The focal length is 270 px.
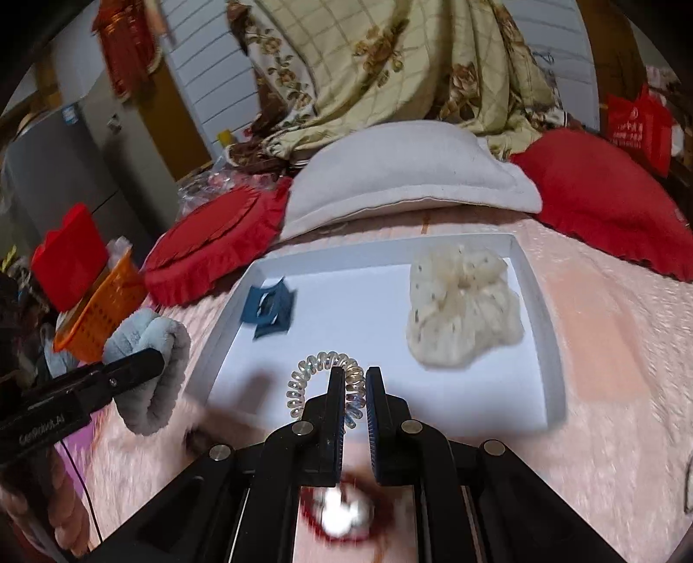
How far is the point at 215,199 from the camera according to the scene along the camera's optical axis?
48.3 cm

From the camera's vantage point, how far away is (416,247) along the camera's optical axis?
287mm

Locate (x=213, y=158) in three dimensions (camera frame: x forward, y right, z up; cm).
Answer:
(102.9, -65.7, 72.7)

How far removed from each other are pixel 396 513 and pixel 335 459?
123mm

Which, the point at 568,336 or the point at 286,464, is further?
the point at 568,336

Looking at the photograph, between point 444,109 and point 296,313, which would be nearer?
point 296,313

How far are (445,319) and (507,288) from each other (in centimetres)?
7.2

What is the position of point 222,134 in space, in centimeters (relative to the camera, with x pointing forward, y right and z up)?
(90.2, -56.0, 76.5)

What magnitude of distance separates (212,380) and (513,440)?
29.6cm

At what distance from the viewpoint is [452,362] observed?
19.1 cm

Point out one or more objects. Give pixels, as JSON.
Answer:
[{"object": "clear spiral coil hair tie", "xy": [320, 380]}, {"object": "pink quilted bedspread", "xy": [607, 368]}]

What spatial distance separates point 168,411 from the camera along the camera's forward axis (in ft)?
0.461

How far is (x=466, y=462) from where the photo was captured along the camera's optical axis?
0.063m

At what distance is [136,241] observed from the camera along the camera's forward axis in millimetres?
1062

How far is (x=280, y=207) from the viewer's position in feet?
1.274

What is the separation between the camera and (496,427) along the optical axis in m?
0.160

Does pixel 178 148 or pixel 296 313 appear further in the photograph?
pixel 178 148

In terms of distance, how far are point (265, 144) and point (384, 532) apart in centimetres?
100.3
